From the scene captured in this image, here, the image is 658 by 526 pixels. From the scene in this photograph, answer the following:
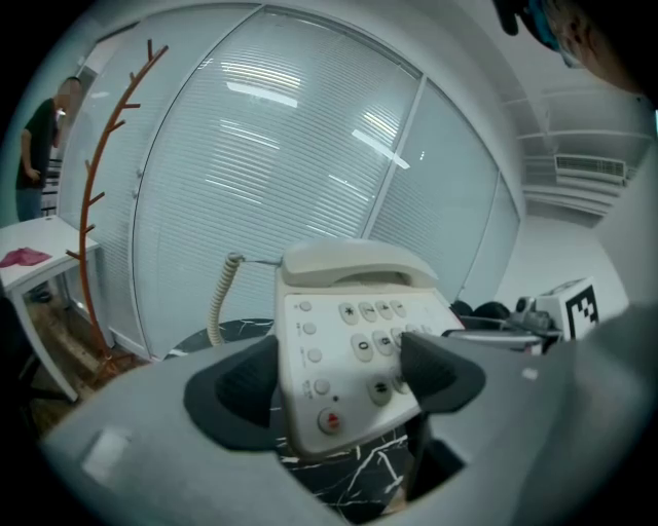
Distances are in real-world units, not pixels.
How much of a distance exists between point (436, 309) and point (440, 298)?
1.7 centimetres

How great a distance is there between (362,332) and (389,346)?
0.022 metres

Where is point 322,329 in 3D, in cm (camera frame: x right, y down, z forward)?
(-0.6, 4.2, 9.3)

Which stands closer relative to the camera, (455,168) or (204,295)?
(204,295)

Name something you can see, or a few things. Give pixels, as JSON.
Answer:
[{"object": "reddish coat stand", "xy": [90, 181]}]

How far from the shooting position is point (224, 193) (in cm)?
55.1

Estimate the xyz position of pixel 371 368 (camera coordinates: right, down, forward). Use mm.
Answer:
(25, 65, 82)

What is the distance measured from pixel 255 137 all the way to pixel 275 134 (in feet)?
0.277

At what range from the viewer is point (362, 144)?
2.051ft

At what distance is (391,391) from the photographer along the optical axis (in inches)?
2.88

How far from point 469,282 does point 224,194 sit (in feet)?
6.170

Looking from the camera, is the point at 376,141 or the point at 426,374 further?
the point at 376,141

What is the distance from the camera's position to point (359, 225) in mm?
736

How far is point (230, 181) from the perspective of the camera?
0.543 metres

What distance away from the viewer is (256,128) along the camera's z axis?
502 mm

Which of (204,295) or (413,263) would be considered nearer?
(413,263)

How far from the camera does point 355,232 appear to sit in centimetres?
74.2

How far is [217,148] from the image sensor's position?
0.483 m
